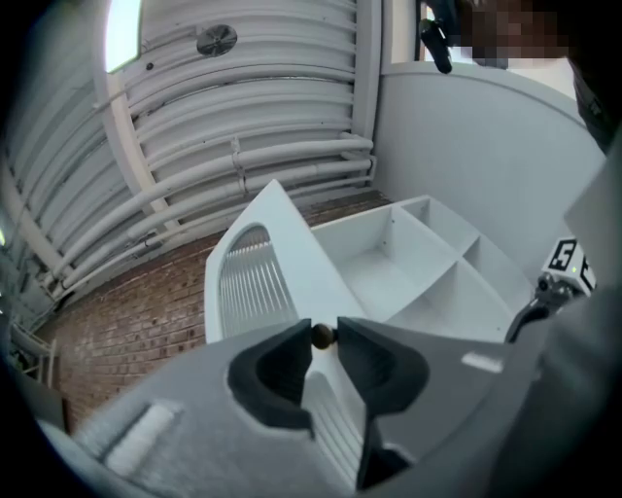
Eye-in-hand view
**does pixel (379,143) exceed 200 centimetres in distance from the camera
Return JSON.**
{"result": false}

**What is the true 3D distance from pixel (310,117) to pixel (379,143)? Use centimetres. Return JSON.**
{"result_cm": 65.2}

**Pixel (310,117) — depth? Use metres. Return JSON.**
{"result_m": 1.003}

